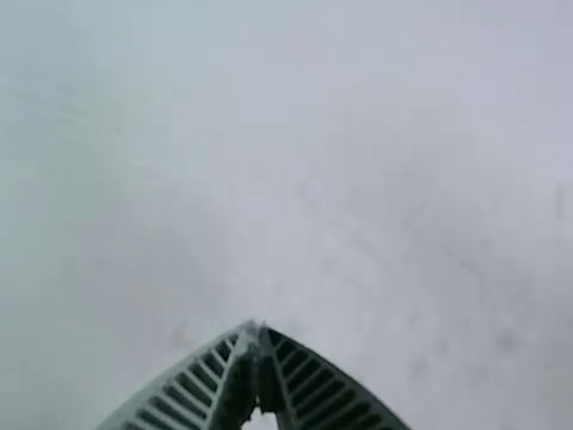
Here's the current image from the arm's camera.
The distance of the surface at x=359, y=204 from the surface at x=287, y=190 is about 28 millimeters.
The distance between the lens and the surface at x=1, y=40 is 229 millimeters.
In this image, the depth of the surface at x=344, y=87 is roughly 221 millimeters.
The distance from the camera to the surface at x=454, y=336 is 190 millimeters.
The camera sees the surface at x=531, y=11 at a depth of 232 millimeters.
